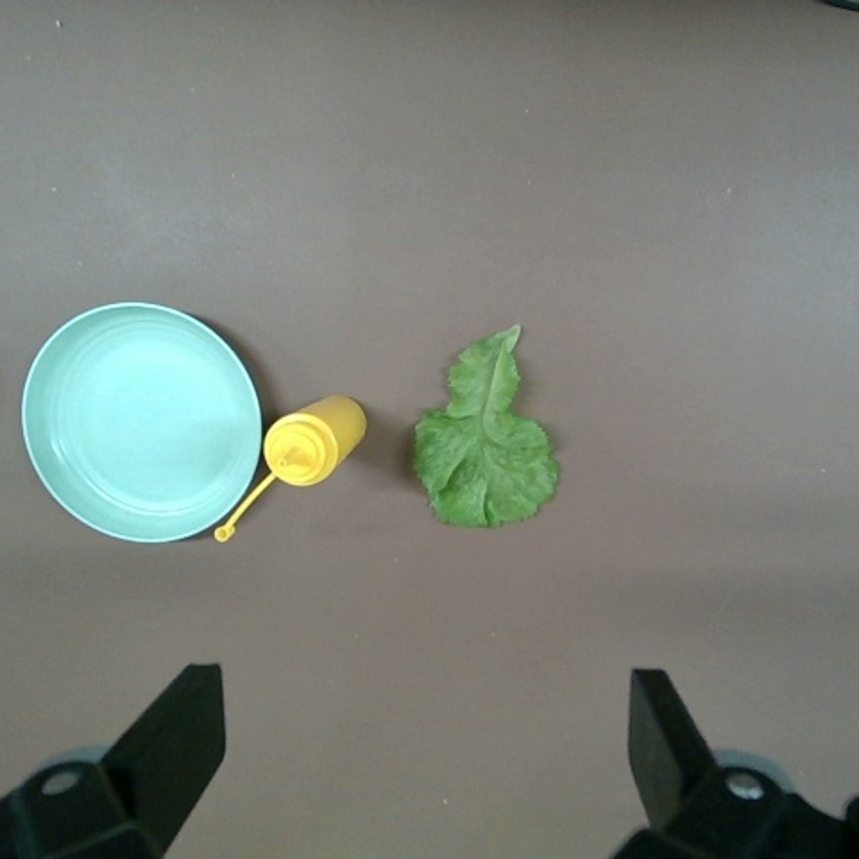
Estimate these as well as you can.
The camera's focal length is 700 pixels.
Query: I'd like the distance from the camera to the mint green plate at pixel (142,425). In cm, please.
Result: 58.4
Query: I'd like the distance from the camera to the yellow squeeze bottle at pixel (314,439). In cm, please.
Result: 43.4
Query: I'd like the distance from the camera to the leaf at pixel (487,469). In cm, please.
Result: 57.6
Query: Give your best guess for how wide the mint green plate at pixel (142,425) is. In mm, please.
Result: 197
